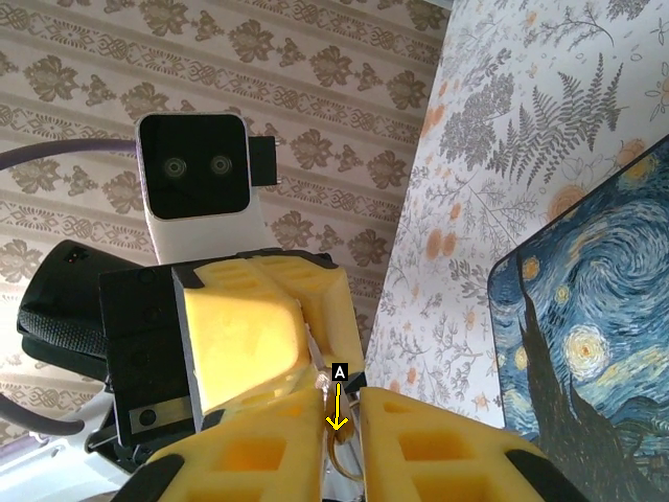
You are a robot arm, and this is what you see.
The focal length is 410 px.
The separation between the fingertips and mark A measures 0.009 meters.
